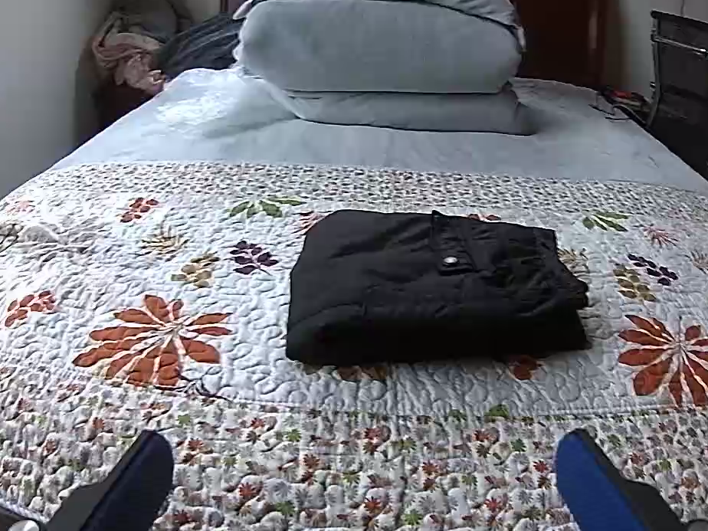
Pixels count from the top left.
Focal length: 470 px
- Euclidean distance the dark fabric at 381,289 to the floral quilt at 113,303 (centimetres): 33
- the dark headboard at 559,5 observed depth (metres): 1.66
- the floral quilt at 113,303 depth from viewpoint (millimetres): 528
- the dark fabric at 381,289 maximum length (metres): 0.33
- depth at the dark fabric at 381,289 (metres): 0.47
